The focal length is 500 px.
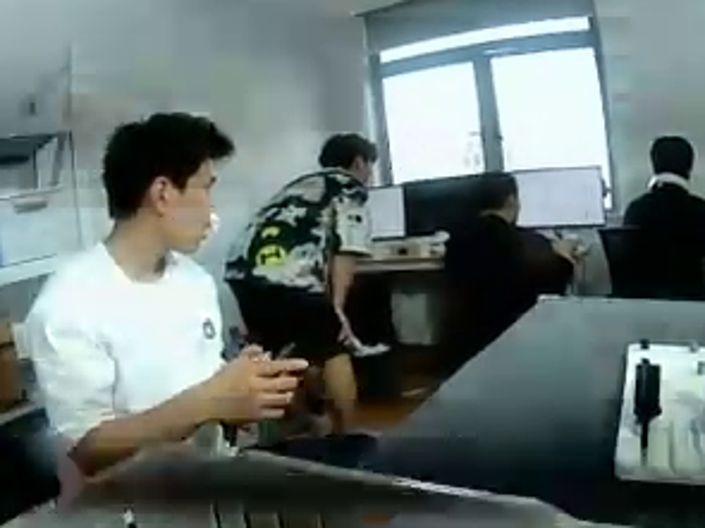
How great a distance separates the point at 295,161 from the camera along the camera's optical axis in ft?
10.931

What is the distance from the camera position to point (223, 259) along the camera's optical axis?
110.51 inches

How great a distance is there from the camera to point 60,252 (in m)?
1.525

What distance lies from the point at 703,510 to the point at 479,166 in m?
3.306

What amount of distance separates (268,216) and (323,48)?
225.6 centimetres

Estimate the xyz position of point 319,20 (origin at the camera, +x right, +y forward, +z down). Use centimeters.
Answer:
(-26.8, 345.3, -184.3)

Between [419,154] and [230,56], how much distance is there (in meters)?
1.501

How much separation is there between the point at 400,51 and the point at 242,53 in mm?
1231

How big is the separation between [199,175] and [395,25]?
10.075 ft

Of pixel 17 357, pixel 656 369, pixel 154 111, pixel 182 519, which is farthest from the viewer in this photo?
pixel 154 111

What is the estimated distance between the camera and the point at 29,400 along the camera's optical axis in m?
1.322

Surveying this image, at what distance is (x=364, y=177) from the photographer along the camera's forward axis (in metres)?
2.103

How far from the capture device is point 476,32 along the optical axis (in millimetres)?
3172

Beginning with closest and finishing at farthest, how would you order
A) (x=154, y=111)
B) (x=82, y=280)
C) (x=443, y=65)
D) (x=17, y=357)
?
(x=82, y=280) → (x=17, y=357) → (x=154, y=111) → (x=443, y=65)

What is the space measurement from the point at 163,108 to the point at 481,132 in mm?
2030

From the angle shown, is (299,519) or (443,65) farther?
(443,65)

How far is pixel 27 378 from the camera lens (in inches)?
52.52

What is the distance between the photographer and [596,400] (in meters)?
0.390

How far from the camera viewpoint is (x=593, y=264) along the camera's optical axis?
2.532 m

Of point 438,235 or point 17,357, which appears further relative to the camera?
point 438,235

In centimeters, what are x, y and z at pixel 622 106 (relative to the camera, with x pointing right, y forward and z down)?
(161.2, 269.3, -105.7)

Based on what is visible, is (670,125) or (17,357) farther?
(670,125)

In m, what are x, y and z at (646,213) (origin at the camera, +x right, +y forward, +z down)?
(1.181, 1.807, -0.259)
